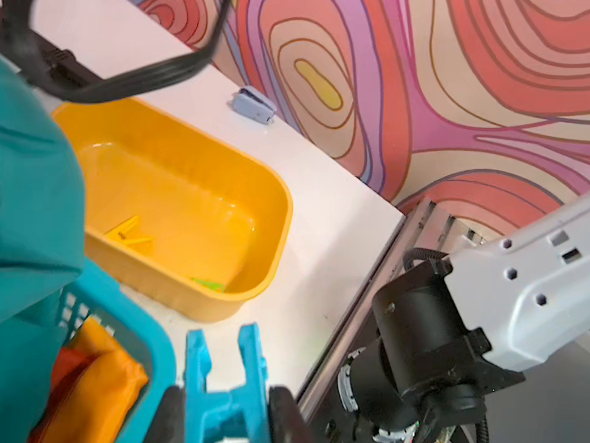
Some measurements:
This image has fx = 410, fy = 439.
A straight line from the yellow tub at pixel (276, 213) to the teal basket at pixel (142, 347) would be 0.212 m long.
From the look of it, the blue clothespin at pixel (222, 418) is 0.085 m from the camera.
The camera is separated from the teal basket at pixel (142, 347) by 0.234 m.
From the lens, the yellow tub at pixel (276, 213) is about 0.420 m away.
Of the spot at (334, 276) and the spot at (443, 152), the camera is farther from the spot at (443, 152).
